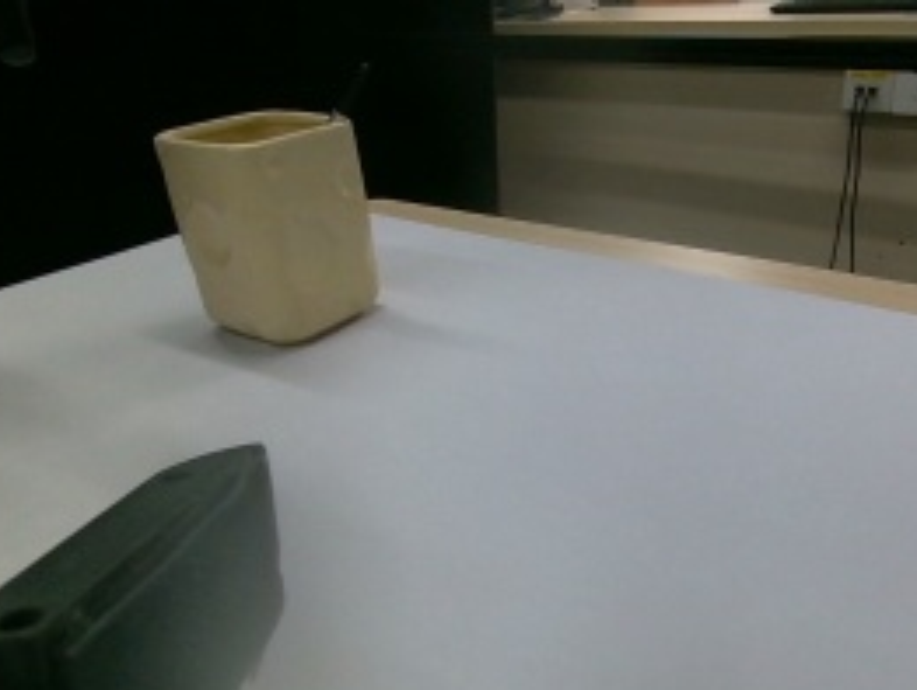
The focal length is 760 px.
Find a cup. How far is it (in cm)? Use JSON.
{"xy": [264, 187], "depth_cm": 37.0}
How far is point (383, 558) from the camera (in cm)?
26.5
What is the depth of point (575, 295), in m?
0.46
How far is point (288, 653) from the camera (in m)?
0.23
